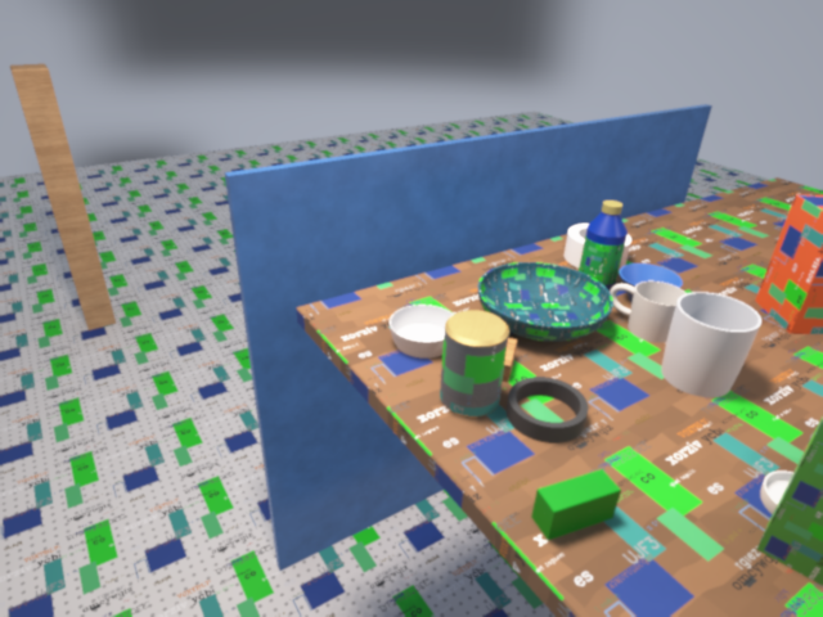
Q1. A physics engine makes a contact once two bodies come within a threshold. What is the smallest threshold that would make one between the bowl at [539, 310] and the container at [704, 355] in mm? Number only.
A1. 82

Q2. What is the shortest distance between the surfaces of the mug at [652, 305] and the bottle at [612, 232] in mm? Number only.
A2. 64

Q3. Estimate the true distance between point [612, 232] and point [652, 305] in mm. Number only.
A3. 157

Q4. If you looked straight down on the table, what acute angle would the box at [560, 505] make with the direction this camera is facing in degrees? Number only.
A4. 67

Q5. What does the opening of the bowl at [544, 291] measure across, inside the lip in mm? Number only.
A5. 191

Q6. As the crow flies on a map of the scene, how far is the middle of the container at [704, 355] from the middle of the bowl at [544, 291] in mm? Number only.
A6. 228

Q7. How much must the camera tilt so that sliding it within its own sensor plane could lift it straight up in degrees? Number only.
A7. 31

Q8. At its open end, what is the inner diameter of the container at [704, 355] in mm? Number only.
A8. 91

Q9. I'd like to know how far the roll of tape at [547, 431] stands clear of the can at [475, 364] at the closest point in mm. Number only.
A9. 10

